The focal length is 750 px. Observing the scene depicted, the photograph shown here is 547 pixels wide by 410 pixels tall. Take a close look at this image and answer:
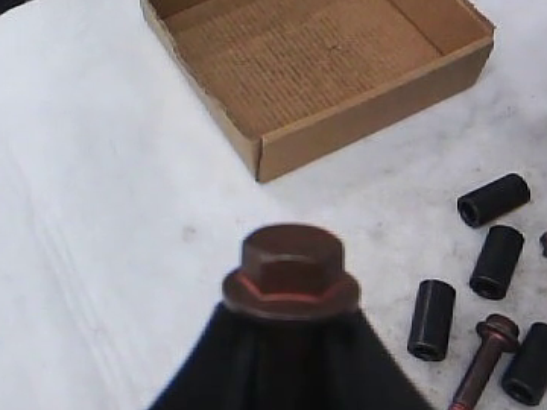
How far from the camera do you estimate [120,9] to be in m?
0.474

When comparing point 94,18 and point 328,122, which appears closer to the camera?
point 328,122

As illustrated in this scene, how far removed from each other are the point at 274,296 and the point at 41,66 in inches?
15.00

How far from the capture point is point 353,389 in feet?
0.300

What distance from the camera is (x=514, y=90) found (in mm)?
446

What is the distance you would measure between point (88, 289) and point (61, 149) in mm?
89

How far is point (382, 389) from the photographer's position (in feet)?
0.299

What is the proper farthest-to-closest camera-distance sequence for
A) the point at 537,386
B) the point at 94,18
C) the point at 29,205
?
the point at 94,18 > the point at 29,205 > the point at 537,386

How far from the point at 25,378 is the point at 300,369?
27.3cm

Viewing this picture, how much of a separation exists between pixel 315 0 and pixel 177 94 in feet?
0.388

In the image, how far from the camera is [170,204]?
0.397 m

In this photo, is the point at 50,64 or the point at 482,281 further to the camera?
the point at 50,64

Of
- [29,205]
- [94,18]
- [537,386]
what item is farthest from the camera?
[94,18]

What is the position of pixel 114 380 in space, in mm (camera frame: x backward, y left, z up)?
(-346, 71, -78)

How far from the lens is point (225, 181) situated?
405 mm

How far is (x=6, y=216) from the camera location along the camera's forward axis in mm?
390

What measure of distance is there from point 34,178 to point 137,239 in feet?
0.228

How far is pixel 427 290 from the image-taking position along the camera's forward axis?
355 mm

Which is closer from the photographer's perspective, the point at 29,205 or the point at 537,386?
the point at 537,386

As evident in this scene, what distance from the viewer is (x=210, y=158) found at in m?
0.414

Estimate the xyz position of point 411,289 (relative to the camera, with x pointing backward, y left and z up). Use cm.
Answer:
(-37.3, -6.8, -4.1)

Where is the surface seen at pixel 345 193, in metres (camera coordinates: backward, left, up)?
(-0.403, -0.039, 0.006)

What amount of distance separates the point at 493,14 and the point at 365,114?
144 millimetres
